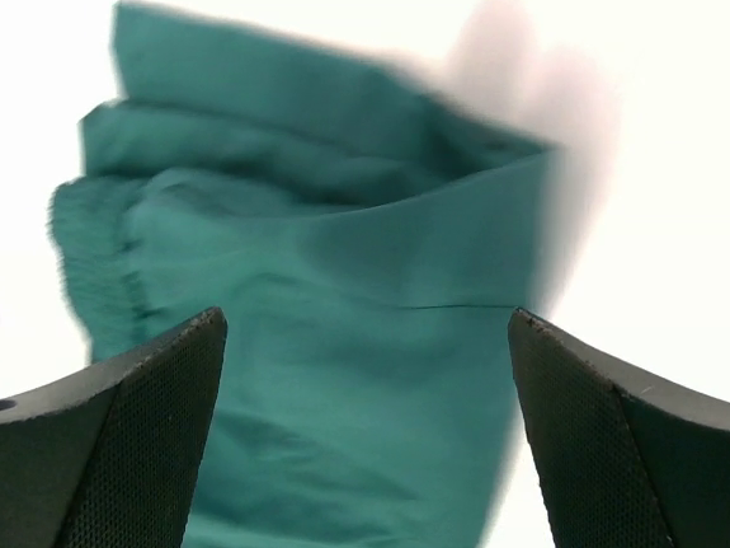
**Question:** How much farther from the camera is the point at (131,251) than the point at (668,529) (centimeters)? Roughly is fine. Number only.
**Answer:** 21

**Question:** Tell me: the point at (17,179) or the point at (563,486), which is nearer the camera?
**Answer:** point at (563,486)

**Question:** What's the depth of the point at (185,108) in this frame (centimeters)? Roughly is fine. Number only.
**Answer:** 28

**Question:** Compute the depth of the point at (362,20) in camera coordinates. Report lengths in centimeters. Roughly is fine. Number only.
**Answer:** 24

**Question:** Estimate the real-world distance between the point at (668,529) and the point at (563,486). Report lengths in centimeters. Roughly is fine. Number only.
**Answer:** 4

